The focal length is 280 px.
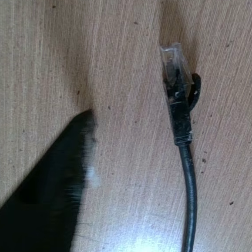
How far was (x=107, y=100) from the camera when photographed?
12.6cm

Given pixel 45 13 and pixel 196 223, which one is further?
pixel 196 223

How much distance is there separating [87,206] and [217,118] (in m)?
0.080

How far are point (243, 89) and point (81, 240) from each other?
11.7 centimetres

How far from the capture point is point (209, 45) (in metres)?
0.115

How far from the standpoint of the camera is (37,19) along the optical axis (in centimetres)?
11.5

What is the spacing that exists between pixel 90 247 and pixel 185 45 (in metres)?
0.121

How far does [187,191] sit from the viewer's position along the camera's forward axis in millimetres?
139

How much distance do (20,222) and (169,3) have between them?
0.297 feet

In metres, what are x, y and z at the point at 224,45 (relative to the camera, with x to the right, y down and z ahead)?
(0.041, -0.034, 0.114)

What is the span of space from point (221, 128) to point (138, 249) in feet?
0.281

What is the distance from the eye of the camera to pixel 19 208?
76mm

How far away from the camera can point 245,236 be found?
156mm

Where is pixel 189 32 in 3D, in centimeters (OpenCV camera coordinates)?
(2.6, -3.8, 11.3)

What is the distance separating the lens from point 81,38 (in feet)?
0.383

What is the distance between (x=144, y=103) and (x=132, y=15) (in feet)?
0.119

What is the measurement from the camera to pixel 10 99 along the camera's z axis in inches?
5.06

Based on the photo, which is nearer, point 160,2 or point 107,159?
point 160,2

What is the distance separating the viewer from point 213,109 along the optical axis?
0.413ft

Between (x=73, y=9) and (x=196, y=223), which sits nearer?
(x=73, y=9)

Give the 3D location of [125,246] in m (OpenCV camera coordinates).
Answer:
(0.000, 0.069, 0.161)
